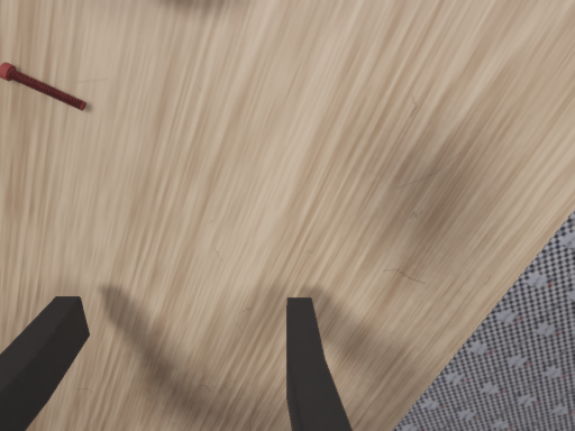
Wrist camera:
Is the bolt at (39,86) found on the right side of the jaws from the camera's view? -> No.
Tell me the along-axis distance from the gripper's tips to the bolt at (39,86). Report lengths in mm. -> About 10 millimetres along the axis.
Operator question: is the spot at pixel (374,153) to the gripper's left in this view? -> No.
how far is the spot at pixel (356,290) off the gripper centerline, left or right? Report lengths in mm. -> I'd say 59 millimetres to the right.
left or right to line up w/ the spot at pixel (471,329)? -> Right!
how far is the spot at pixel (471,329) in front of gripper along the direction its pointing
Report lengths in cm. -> Around 1.7 centimetres to go.
